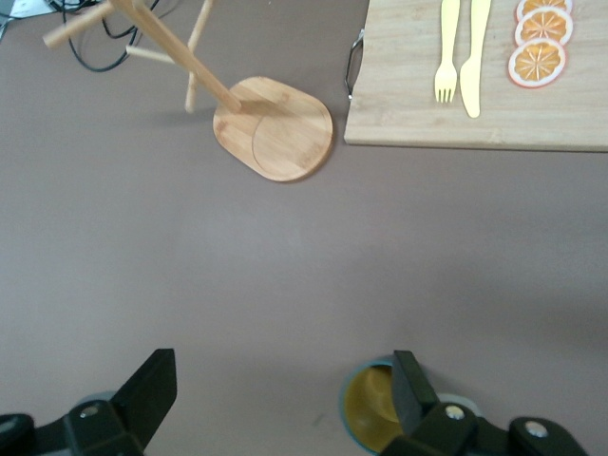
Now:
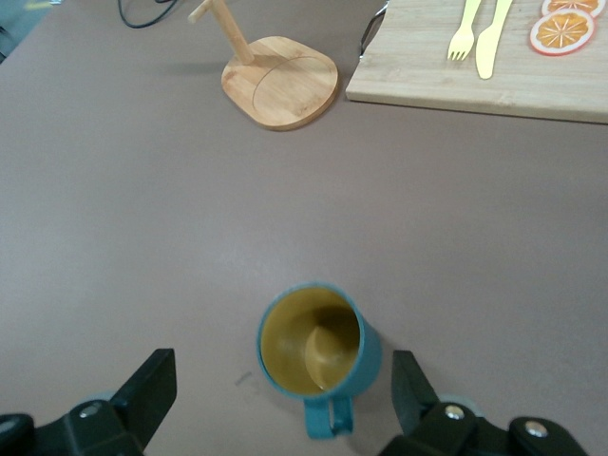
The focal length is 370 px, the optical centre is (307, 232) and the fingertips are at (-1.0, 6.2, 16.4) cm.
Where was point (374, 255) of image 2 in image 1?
[405, 295]
